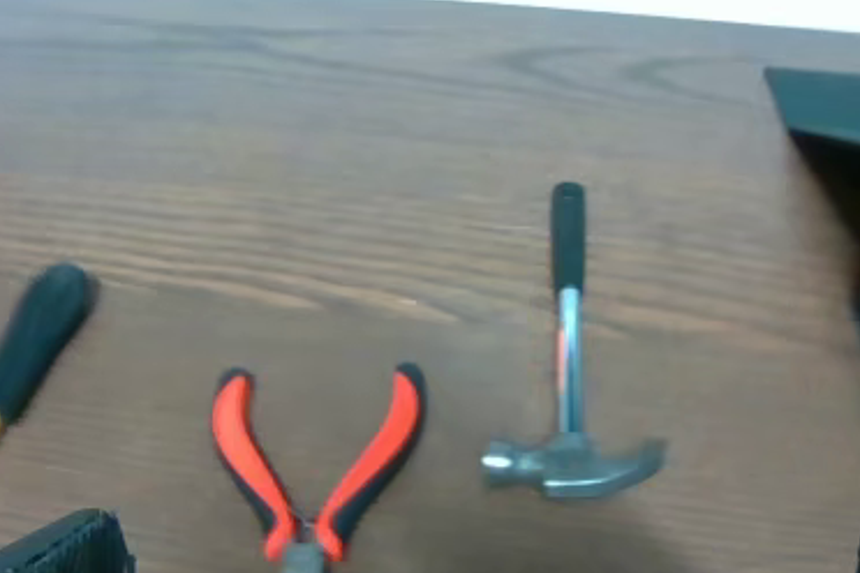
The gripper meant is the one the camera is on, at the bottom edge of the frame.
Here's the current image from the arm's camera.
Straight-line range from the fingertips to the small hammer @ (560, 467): 17.3 centimeters.
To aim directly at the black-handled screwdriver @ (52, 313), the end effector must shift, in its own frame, down.
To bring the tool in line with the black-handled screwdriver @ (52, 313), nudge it left.
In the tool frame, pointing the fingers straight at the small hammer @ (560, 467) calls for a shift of 2.3 centimeters to the right and 9.9 centimeters down.
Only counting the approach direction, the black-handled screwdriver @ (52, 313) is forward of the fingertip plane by 19.6 centimeters.
